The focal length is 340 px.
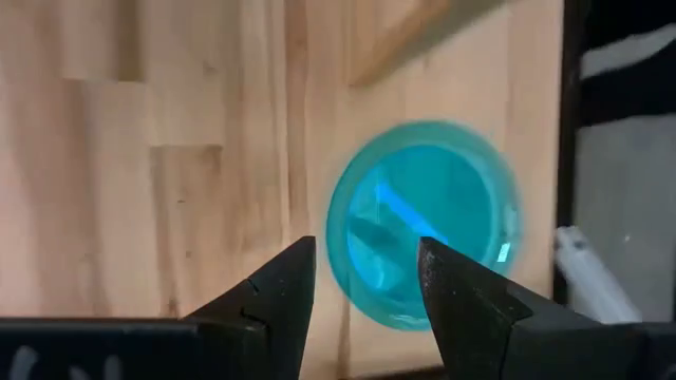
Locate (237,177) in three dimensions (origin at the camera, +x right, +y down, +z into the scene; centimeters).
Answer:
(-7.2, -1.0, 23.8)

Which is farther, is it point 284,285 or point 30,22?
point 30,22

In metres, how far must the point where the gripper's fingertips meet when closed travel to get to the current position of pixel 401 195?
0.17

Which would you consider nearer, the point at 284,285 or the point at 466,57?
the point at 284,285

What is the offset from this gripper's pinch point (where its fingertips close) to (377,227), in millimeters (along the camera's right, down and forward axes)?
(19, 8, 158)

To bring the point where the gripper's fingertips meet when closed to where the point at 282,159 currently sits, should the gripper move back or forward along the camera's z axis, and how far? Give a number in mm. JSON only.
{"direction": "forward", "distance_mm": 135}

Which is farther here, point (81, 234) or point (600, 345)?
point (81, 234)

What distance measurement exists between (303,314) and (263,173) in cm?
16.9

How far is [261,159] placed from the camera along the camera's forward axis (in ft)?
0.79

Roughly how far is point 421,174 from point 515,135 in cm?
9.4

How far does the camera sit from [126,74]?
8.50 inches

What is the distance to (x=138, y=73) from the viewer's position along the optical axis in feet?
0.71

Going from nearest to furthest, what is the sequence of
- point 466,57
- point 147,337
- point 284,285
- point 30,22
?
point 147,337 < point 284,285 < point 30,22 < point 466,57

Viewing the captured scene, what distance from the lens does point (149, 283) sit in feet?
0.76

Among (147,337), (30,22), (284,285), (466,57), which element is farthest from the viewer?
(466,57)

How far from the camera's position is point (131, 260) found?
227 millimetres

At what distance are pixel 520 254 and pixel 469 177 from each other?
0.290 ft

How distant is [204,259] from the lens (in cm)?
23.8

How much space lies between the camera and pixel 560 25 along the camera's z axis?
29.1 centimetres

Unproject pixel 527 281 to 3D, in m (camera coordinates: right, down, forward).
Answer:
(0.169, 0.080, 0.306)

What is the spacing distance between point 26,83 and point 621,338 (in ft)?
0.95

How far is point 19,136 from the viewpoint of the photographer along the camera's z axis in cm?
20.6

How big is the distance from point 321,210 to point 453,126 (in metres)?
0.13

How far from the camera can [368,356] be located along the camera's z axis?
0.901 ft

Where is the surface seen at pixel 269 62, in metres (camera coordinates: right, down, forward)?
(-0.049, -0.090, 0.236)

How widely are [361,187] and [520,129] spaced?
150 mm

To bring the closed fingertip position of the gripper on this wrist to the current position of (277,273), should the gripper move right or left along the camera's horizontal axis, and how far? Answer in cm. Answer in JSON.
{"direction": "left", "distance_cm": 2.4}
